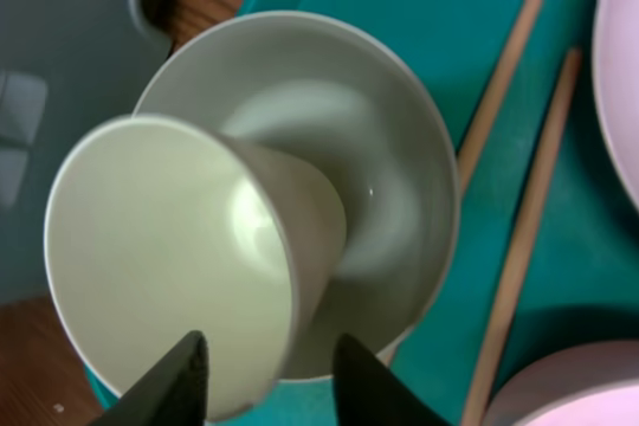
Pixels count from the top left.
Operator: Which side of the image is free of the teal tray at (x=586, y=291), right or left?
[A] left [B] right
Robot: [A] left
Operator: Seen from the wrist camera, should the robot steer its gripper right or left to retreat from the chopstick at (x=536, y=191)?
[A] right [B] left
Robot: [B] left
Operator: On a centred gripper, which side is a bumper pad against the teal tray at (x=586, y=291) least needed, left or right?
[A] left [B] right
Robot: [A] left
